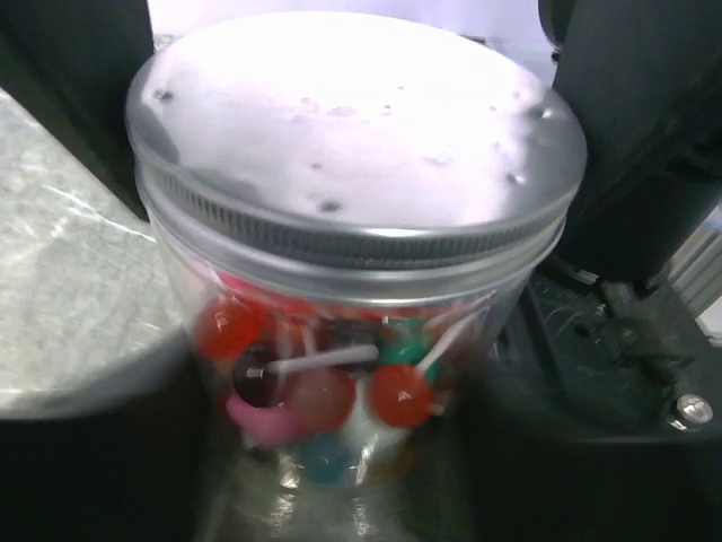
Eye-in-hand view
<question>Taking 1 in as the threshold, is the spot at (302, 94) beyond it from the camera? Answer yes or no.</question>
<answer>yes</answer>
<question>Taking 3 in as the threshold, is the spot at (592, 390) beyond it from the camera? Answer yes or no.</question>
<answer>yes</answer>
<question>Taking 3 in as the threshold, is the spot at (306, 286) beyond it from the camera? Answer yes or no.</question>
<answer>no</answer>
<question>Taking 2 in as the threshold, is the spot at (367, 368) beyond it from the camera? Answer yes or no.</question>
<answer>yes</answer>
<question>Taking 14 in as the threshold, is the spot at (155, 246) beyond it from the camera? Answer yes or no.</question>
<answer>no</answer>
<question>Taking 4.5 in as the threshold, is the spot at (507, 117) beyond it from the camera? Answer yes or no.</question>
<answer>no</answer>
